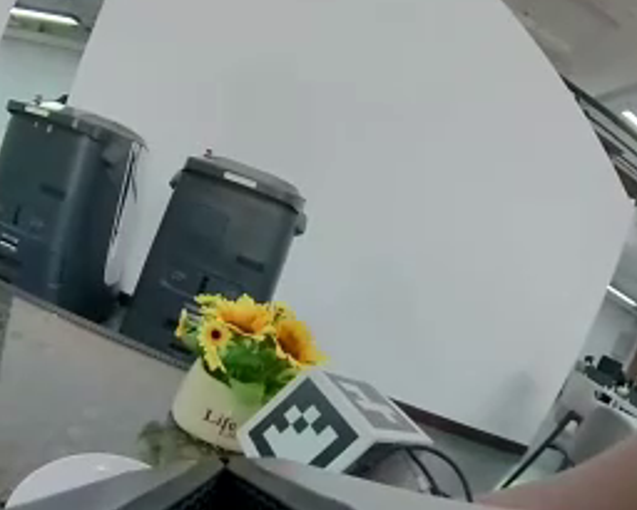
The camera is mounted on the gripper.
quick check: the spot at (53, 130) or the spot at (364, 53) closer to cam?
The spot at (53, 130)
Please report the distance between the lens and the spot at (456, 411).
2.44 m
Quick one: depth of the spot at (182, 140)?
1.95 m
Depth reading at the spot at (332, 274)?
2.18 m
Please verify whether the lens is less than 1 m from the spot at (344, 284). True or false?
False
